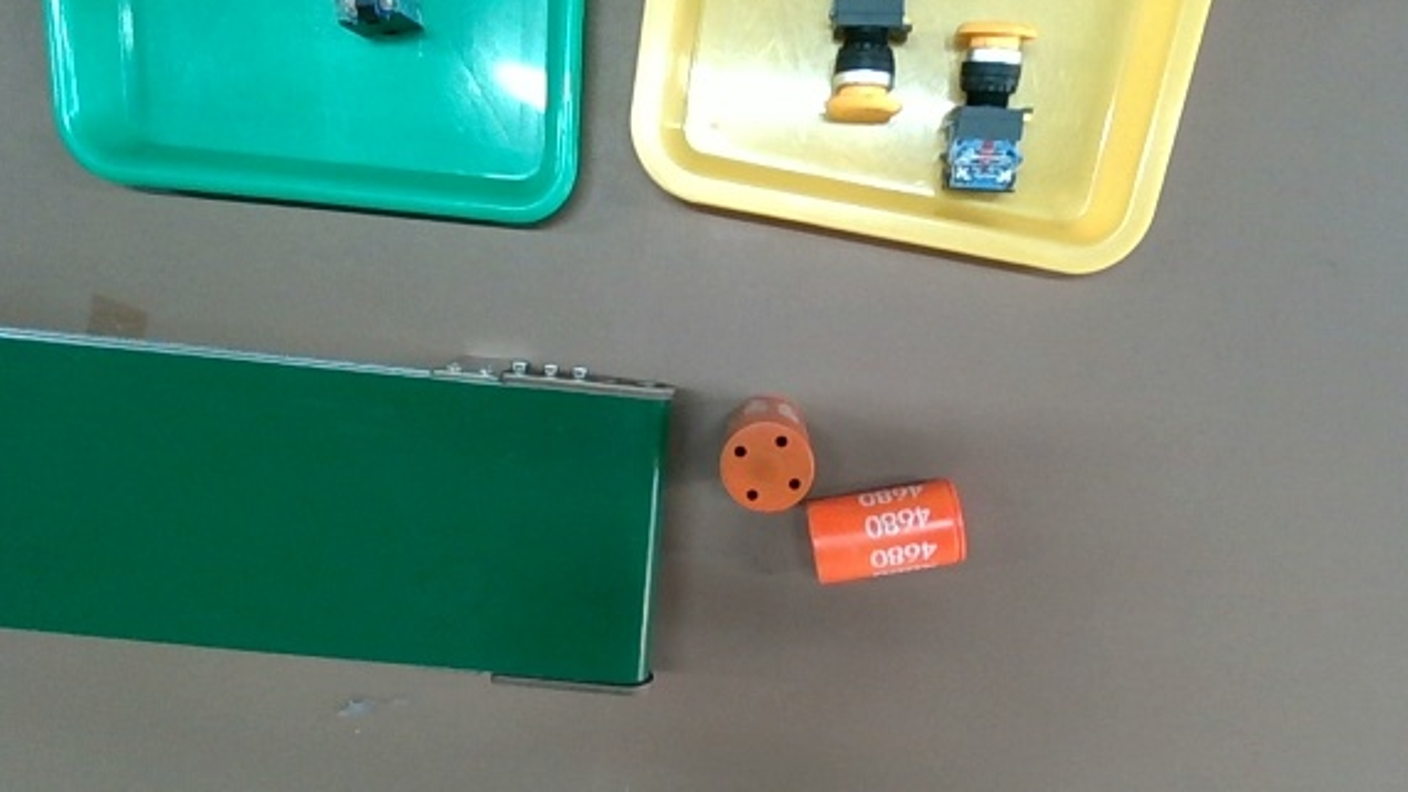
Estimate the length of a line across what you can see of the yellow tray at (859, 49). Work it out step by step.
True span ≈ 26.6 cm
Edge pixels: (643, 21), (1183, 93)
Span in pixels = √((1183 - 643)² + (93 - 21)²) = 545 px
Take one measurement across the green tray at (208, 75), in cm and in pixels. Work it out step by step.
True span ≈ 25.4 cm
Edge pixels: (50, 64), (580, 64)
Span in pixels = 580 - 50 = 530 px
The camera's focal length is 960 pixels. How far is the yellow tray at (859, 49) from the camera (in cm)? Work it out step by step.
Distance from the camera = focal length · true span / span in pixels = 960 · 26.6 / 545 = 46.9 cm
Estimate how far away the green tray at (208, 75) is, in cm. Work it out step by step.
Distance from the camera = focal length · true span / span in pixels = 960 · 25.4 / 530 = 46.0 cm
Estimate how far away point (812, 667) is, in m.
0.571
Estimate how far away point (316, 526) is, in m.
0.470
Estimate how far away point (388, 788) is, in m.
0.589
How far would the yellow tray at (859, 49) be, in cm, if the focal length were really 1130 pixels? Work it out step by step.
Distance from the camera = focal length · true span / span in pixels = 1130 · 26.6 / 545 = 55.2 cm
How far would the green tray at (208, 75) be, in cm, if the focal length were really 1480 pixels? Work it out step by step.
Distance from the camera = focal length · true span / span in pixels = 1480 · 25.4 / 530 = 70.9 cm
